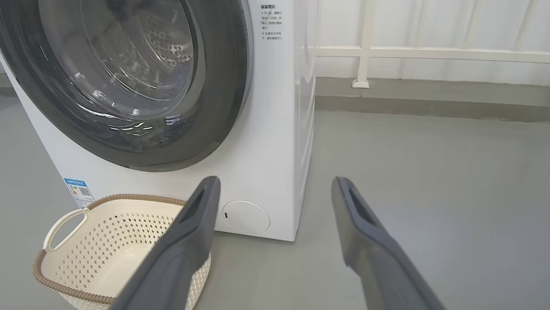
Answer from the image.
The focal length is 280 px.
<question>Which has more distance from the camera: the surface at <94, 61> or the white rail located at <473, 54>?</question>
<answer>The white rail located at <473, 54> is farther.</answer>
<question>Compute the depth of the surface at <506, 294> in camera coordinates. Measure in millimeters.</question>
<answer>About 519 millimeters.</answer>
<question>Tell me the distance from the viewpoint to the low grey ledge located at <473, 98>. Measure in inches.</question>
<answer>The camera is 42.2 inches from the low grey ledge located at <473, 98>.</answer>
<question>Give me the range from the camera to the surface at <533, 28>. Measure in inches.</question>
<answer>Its depth is about 38.2 inches.</answer>
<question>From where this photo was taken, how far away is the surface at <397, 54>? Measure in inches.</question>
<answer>About 41.5 inches from the camera.</answer>
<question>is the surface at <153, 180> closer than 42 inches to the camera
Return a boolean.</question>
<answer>True</answer>
